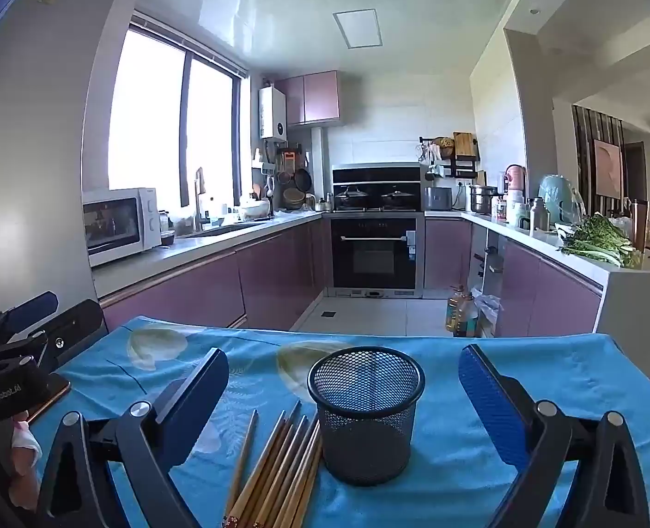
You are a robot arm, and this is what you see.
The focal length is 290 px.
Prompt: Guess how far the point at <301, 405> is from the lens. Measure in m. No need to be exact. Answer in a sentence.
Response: Looking through the camera, the point at <301, 405> is about 0.3 meters away.

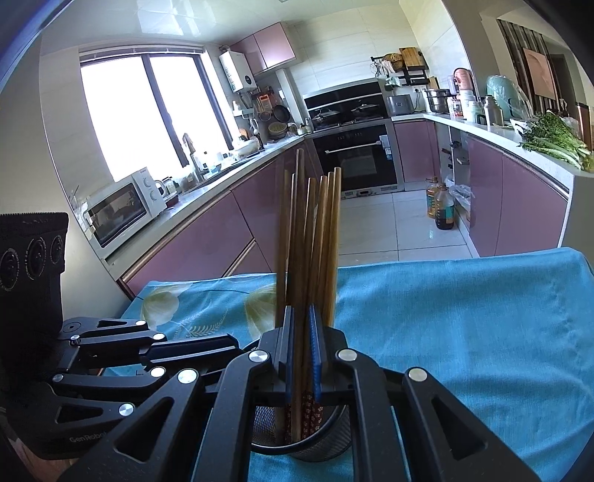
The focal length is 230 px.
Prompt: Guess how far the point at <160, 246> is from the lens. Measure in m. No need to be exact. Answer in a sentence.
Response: Looking through the camera, the point at <160, 246> is about 0.7 meters away.

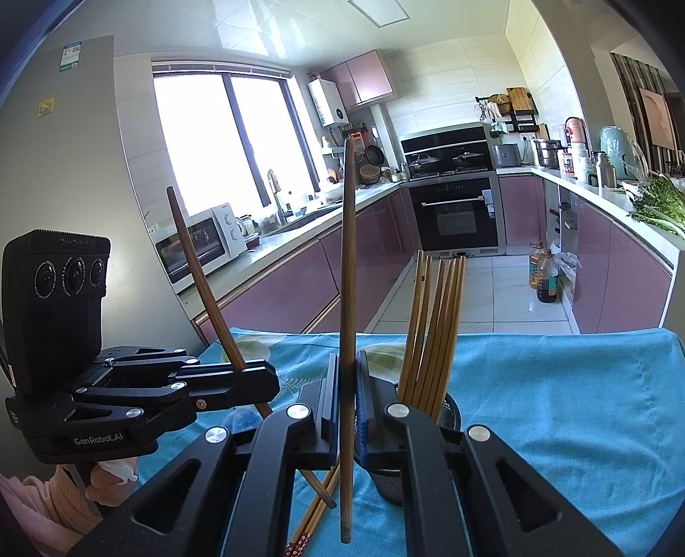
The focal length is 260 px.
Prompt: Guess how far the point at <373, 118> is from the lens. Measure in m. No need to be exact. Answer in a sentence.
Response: Looking through the camera, the point at <373, 118> is about 2.4 meters away.

